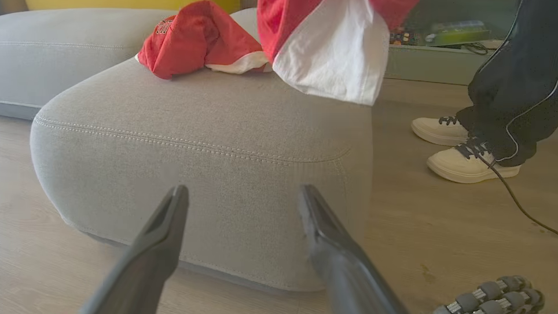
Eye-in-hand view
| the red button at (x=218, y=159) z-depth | Not in frame |
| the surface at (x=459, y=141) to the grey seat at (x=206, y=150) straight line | 37 inches |
